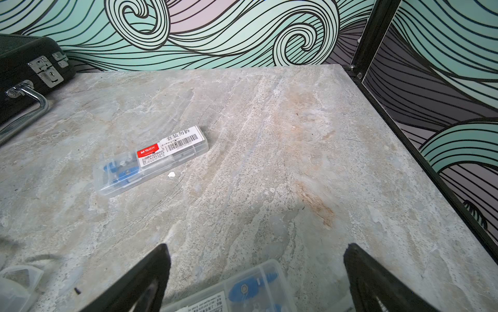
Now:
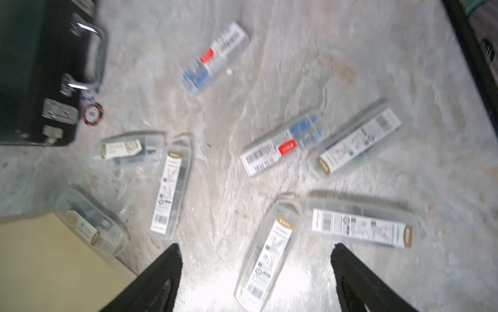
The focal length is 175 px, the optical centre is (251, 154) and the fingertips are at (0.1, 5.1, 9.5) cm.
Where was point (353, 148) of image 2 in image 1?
out of view
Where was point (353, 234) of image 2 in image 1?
out of view
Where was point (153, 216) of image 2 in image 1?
out of view
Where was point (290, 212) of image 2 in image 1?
out of view
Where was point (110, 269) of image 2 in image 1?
out of view
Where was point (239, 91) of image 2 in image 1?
[174, 203]
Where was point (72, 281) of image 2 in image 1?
out of view
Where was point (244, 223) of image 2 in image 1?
out of view
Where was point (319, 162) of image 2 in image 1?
out of view
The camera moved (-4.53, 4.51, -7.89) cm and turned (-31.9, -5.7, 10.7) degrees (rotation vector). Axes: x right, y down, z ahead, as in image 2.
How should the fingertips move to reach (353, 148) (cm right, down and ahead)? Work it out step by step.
Same point in image 1: out of view, so can't triangulate
Estimated depth: about 22.9 cm
Right of the camera: about 13.2 cm
Down from the camera: about -0.7 cm
Offset = (right, down, depth) - fingertips = (13.2, -0.7, 22.9) - (0.1, 5.1, 9.5) = (13.1, -5.8, 13.4) cm
Is that point where the fingertips would close? no
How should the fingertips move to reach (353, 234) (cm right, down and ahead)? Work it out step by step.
Same point in image 1: out of view, so can't triangulate
Estimated depth: about 21.2 cm
Right of the camera: about 12.3 cm
Down from the camera: about 9.1 cm
Offset = (right, down, depth) - fingertips = (12.3, 9.1, 21.2) - (0.1, 5.1, 9.5) = (12.2, 4.0, 11.7) cm
Is that point where the fingertips would close? no
